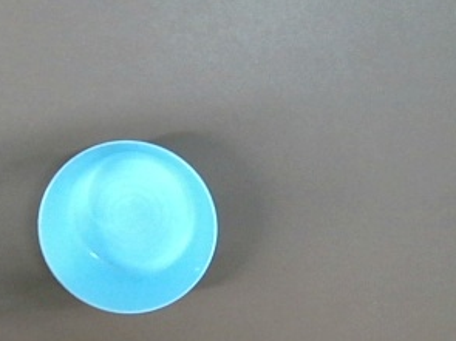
> In the real world, how wide is the blue bowl at pixel (127,226) in mm? Digits only.
125
